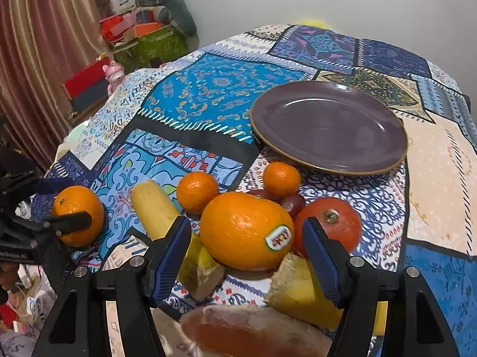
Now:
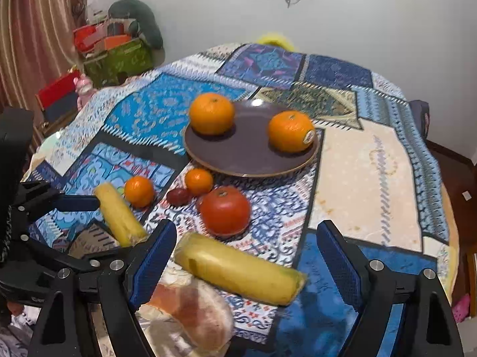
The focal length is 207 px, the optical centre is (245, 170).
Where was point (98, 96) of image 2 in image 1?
[132, 78]
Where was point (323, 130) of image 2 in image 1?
[402, 121]
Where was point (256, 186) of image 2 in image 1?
[349, 186]
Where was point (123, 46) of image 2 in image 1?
[155, 33]
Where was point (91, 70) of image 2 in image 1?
[121, 59]
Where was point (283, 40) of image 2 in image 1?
[324, 26]
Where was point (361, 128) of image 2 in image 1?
[433, 121]
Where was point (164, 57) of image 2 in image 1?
[198, 44]
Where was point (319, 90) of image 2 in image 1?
[381, 78]
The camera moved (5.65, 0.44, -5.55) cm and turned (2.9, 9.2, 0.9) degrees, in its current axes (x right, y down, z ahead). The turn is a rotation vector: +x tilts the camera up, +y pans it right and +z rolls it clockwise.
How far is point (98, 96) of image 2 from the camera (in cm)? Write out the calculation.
In image 1: (132, 78)
Lens distortion: too large to triangulate
Depth ~ 36.7 cm
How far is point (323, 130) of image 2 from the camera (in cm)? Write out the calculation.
In image 1: (402, 121)
Lens distortion: too large to triangulate
Depth ~ 33.0 cm
